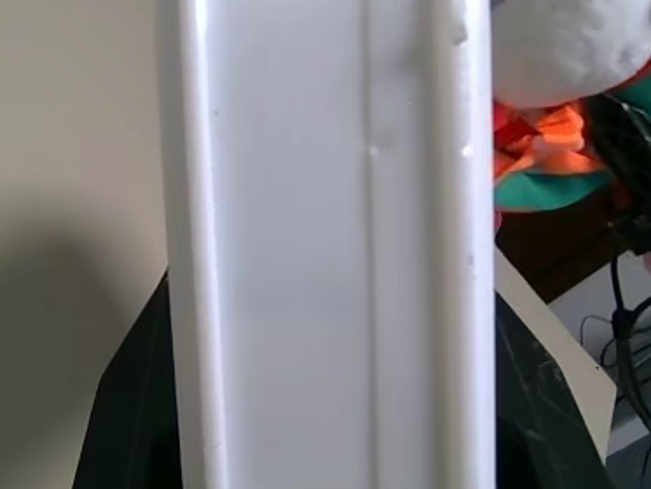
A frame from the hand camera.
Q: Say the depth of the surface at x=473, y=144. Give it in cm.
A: 6.6
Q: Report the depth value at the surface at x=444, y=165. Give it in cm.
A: 6.6
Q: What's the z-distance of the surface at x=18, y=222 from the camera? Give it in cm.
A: 25.5
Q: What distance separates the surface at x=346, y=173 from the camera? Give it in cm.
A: 6.7
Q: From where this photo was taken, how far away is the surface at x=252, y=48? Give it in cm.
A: 6.6
